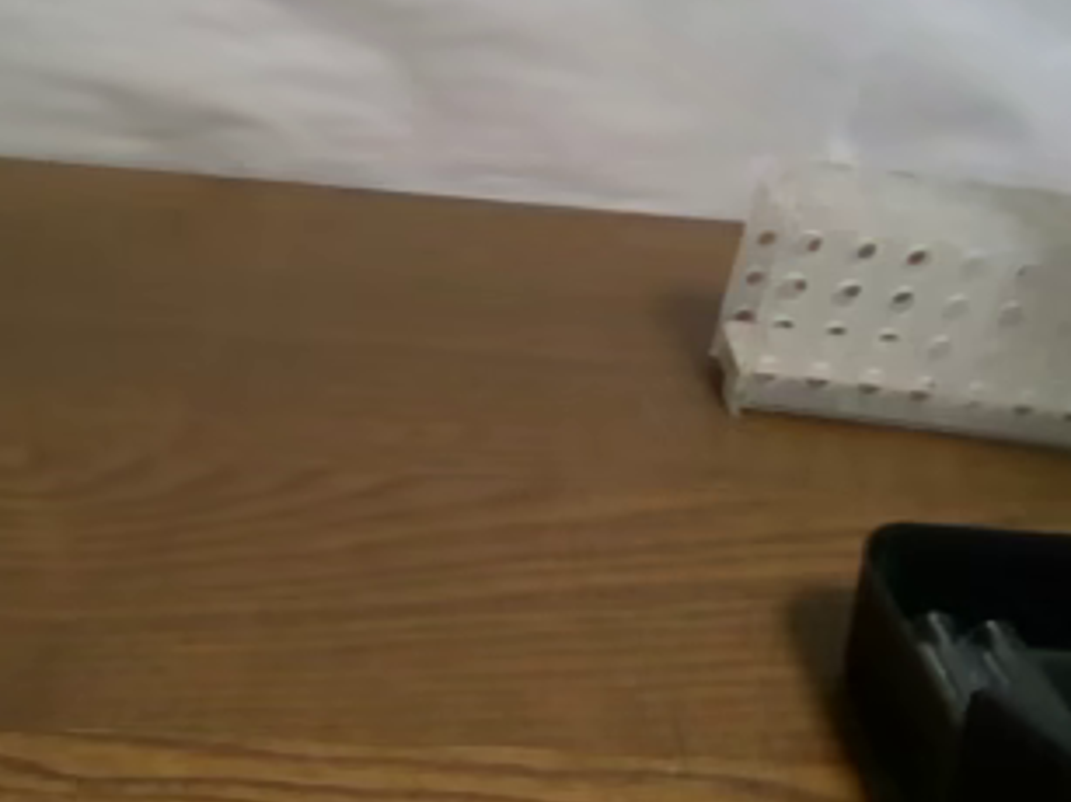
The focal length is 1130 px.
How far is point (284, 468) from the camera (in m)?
0.411
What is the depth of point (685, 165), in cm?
63.8
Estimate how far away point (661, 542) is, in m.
0.397
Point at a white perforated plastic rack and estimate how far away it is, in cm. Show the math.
Location: (950, 305)
Opposite edges: (964, 431), (994, 188)
Span in the image = √((994 - 964)² + (431 - 188)²) = 245 px
Actual span ≈ 10.3 cm
Depth = focal length × actual span / span in the image = 1130 × 10.3 / 245 = 47.5 cm
